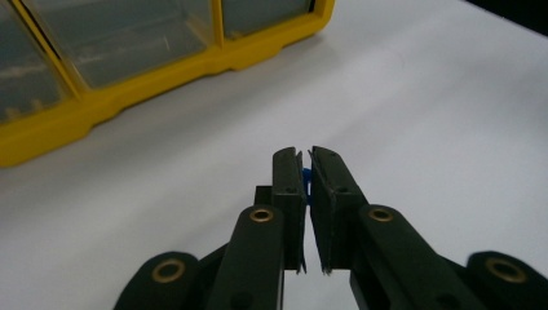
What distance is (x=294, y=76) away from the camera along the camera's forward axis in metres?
0.277

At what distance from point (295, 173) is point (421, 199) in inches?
6.19

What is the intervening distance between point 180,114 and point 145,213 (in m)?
0.090

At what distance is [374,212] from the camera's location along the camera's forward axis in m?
0.073

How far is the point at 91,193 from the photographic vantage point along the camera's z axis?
18.9cm

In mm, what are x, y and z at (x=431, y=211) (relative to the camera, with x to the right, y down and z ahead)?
(113, 40, 202)

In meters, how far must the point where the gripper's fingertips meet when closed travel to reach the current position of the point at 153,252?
0.113

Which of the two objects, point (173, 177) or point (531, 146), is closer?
point (173, 177)

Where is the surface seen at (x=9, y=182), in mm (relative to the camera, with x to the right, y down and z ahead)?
(-179, 19, 188)

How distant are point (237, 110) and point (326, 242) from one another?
0.180 metres

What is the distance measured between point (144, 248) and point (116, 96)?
0.384ft

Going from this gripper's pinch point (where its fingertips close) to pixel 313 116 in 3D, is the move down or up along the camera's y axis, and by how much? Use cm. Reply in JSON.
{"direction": "up", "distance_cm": 4.1}

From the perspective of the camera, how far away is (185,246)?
0.174 m

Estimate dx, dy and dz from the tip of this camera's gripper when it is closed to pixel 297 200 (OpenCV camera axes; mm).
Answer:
(-3, 5, -35)

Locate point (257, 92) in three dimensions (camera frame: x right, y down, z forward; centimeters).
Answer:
(-1.5, -5.8, 25.9)

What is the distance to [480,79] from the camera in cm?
29.8

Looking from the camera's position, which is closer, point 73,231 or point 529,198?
point 73,231

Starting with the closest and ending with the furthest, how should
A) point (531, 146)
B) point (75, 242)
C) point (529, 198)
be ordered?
point (75, 242) → point (529, 198) → point (531, 146)

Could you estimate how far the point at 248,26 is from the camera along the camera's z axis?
26.3cm

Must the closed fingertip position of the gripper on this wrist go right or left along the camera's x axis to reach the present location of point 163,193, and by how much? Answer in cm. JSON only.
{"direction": "left", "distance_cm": 8.6}

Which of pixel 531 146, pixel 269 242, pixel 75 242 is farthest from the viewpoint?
pixel 531 146

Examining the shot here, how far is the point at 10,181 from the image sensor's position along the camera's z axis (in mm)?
189

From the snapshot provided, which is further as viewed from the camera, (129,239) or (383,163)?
(383,163)

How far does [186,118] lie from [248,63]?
86mm

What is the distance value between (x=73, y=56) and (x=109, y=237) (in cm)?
12.0

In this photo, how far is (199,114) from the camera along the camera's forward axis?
23.8 cm

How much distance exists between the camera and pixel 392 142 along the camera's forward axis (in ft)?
0.777
